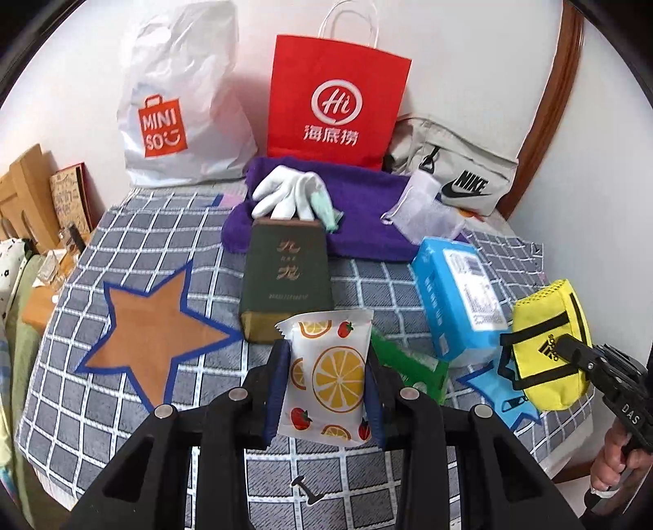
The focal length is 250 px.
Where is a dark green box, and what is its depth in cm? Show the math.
Location: (286, 281)
Edges: (242, 280), (331, 284)
Apparent size = sqrt((331 - 242)**2 + (284 - 280)**2) = 89 px
Physical size ~ 7.7 cm
Distance = focal length * physical size / apparent size = 250 * 7.7 / 89 = 21.6 cm
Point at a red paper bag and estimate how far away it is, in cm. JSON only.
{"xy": [339, 106], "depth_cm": 34.9}
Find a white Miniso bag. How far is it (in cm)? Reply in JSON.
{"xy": [180, 110], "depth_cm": 24.7}
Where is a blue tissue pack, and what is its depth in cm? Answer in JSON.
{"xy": [457, 298], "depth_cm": 24.3}
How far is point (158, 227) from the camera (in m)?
0.31
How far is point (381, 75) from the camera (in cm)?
30.3
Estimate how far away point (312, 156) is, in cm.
42.6
